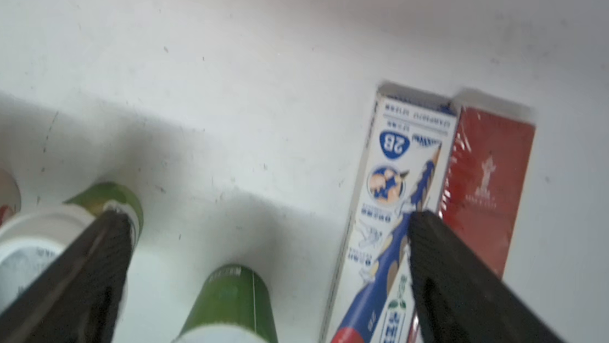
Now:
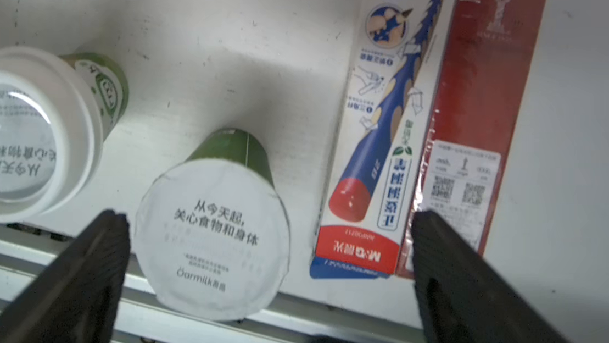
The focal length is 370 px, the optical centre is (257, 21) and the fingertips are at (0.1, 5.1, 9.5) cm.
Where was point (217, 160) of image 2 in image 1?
[230, 326]
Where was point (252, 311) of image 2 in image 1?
out of view
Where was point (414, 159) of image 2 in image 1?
[408, 313]
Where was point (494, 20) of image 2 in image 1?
[481, 186]
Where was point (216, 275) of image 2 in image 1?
out of view
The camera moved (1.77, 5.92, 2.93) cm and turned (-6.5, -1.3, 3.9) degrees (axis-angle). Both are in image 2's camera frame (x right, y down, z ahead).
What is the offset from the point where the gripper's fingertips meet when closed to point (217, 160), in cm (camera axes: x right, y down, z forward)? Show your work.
Same point in image 1: (230, 326)
Lens distortion: small, but non-square pixels can throw off triangulation
Depth ≈ 15.1 cm
Right of the camera ≈ -1.6 cm
Down from the camera ≈ 5.3 cm
From the fingertips = (right, down, depth) − fingertips = (-1.6, 5.3, 15.1) − (0.1, 5.1, 9.5) = (-1.7, 0.2, 5.6) cm
If I closed now, would that point be between the fingertips? no
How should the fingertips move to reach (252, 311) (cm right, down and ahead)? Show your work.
Same point in image 1: out of view, so can't triangulate
Depth ≈ 15.4 cm
Right of the camera ≈ -0.2 cm
Down from the camera ≈ 11.3 cm
From the fingertips = (right, down, depth) − fingertips = (-0.2, 11.3, 15.4) − (0.1, 5.1, 9.5) = (-0.3, 6.2, 5.9) cm
If I closed now, would that point be between the fingertips? no
